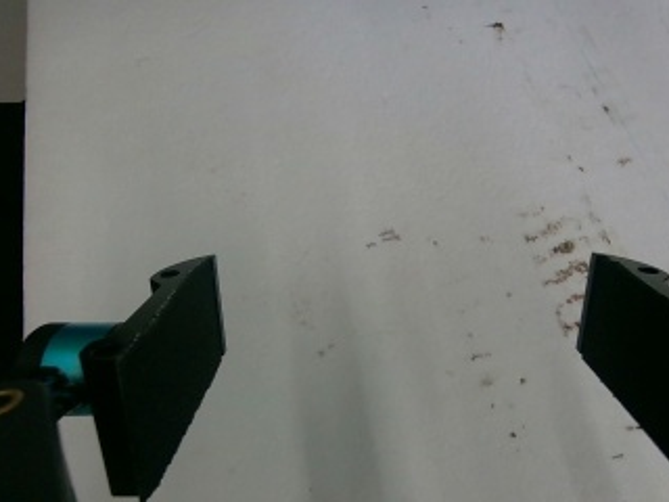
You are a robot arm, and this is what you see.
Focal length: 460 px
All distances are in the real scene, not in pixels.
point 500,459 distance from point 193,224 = 166 millimeters
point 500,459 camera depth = 175 millimeters
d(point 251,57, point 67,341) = 211 millimeters
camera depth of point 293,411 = 184 millimeters
